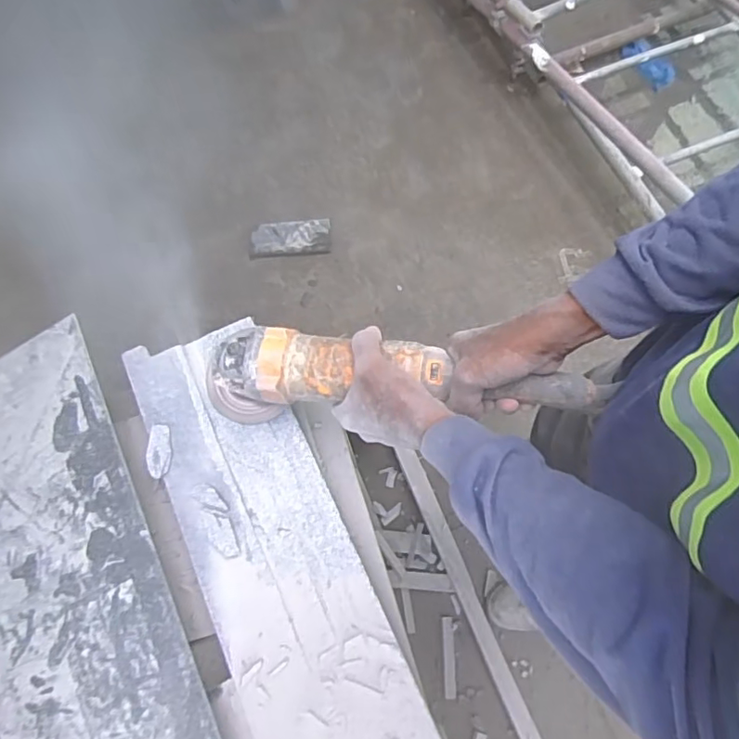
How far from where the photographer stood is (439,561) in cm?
126.8

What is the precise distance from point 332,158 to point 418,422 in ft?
4.715

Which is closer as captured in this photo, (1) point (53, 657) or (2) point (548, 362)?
(2) point (548, 362)

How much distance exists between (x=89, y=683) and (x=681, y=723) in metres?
0.495

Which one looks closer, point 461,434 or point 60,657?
point 461,434

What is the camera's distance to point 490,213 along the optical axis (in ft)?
5.223

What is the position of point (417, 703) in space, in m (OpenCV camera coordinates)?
(0.043, 0.301, 0.496)

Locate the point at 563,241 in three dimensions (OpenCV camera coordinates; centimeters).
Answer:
(54.3, -35.8, 154.5)

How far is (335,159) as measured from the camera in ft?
5.543

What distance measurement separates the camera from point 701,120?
1683 mm

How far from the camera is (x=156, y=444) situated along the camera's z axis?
58.6 centimetres

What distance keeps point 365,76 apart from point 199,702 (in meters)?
1.789

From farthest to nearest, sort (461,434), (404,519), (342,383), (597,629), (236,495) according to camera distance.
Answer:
(404,519), (236,495), (342,383), (461,434), (597,629)

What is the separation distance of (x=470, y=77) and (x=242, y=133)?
0.756m

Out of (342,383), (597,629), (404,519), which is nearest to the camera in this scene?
(597,629)

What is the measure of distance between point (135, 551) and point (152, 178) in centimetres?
145.2

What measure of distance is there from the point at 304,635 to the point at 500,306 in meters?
1.162

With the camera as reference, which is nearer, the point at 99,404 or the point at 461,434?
the point at 461,434

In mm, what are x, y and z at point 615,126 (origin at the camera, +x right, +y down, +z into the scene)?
(645, -638, 1446)

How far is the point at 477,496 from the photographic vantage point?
390 mm

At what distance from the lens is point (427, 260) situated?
154.5cm

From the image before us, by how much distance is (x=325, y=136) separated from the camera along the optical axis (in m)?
1.706

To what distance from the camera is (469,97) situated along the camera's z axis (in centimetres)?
174.0
